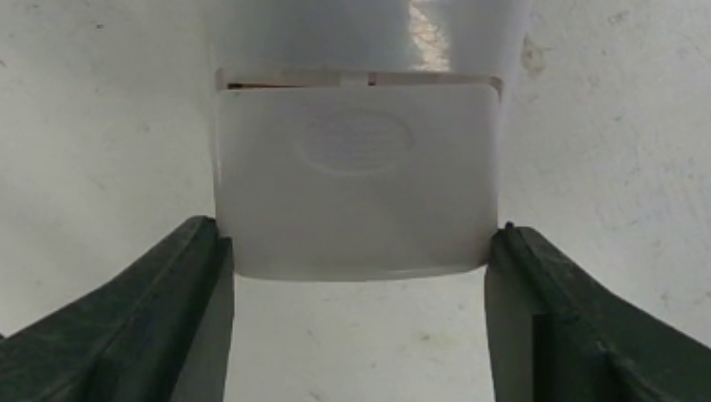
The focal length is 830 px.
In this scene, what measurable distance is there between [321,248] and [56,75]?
2.48 inches

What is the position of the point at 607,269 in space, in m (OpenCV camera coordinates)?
(0.063, 0.017, 0.206)

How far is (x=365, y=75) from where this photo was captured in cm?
13.4

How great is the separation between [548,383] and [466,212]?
0.167ft

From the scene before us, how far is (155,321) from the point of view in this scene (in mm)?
97

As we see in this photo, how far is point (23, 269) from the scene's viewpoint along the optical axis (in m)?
0.20

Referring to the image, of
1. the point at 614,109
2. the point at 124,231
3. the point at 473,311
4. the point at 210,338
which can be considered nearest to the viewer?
the point at 210,338

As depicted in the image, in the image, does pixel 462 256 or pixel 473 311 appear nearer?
pixel 462 256

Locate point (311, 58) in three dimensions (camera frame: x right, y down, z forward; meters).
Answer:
(-0.007, -0.023, 0.133)

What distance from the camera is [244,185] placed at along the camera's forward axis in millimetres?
141

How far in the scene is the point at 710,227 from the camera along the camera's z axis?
19.5cm

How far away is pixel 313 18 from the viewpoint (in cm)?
12.7

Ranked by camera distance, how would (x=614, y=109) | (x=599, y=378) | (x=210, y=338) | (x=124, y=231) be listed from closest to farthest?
1. (x=599, y=378)
2. (x=210, y=338)
3. (x=614, y=109)
4. (x=124, y=231)

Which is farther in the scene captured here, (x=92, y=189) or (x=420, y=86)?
(x=92, y=189)

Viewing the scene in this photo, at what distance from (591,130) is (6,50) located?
0.12m

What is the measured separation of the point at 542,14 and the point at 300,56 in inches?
1.88

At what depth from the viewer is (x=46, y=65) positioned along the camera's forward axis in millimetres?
158

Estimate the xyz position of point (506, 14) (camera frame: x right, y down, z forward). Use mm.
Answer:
(24, -30, 130)

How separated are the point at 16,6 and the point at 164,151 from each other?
0.138 ft

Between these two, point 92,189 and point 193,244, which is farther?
point 92,189

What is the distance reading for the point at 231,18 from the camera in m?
0.13

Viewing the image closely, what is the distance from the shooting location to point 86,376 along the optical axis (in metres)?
0.08
